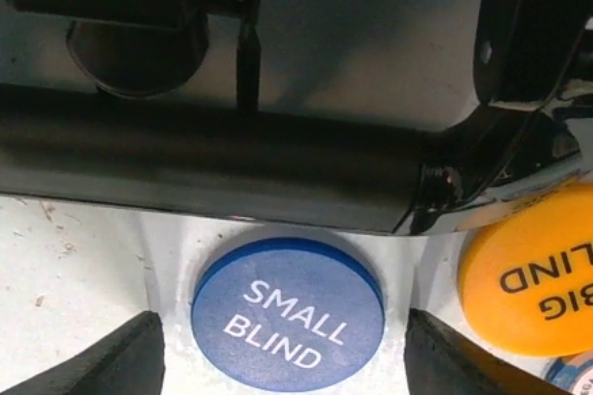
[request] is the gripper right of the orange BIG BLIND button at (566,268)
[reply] No
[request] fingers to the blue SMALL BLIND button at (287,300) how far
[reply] That's about 1.0 centimetres.
